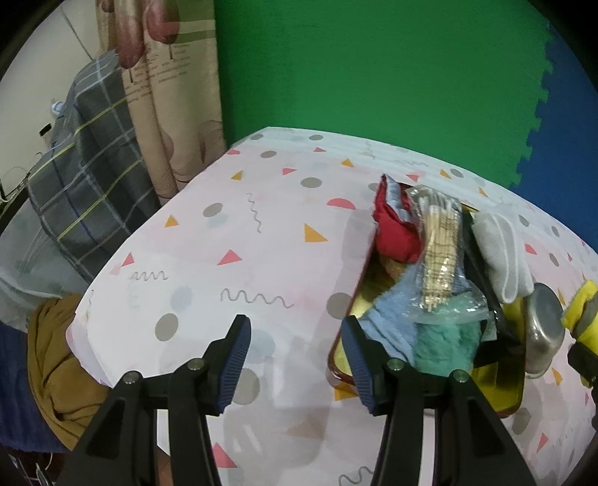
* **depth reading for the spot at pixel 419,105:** 13 in
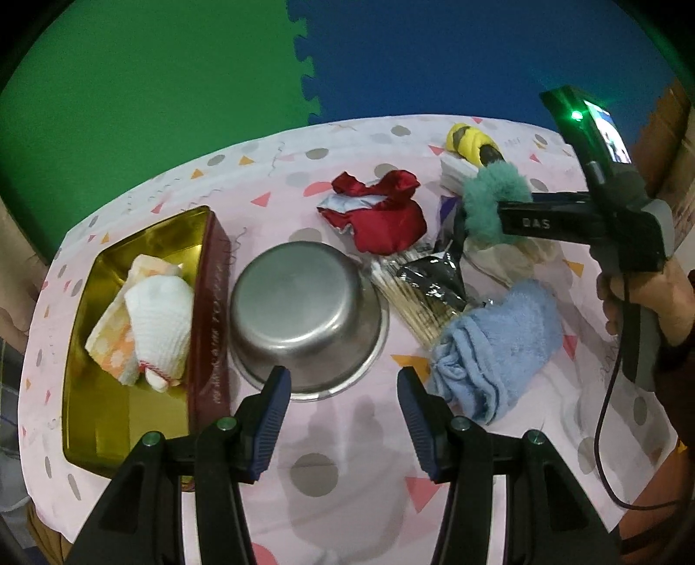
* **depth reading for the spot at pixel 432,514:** 5 in
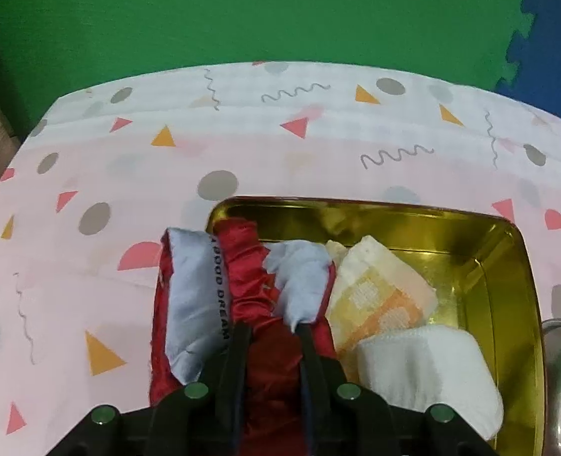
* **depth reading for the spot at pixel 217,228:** 6 in
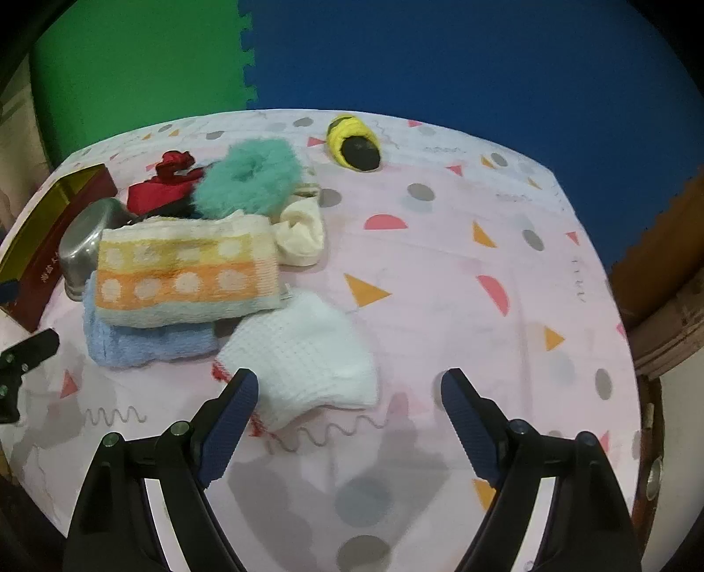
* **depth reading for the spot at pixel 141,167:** 11 in
